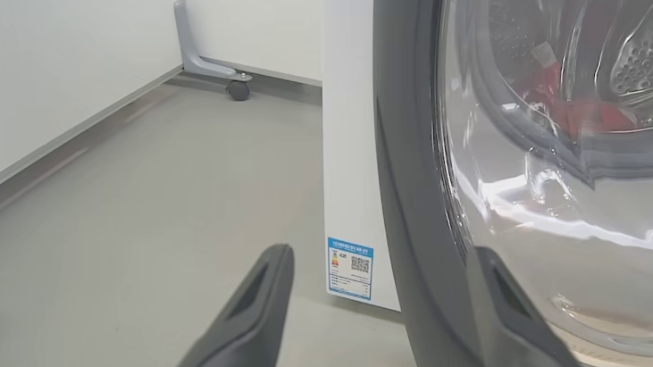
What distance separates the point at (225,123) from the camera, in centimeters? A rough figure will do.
Around 107 cm

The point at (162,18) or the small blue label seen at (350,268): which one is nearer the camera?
The small blue label seen at (350,268)

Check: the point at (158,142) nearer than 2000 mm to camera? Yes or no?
Yes

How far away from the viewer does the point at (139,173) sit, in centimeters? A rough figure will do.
Around 92 cm

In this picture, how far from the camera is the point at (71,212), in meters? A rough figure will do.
Around 0.83 m

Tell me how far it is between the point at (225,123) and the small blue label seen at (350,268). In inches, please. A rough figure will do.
Around 24 in

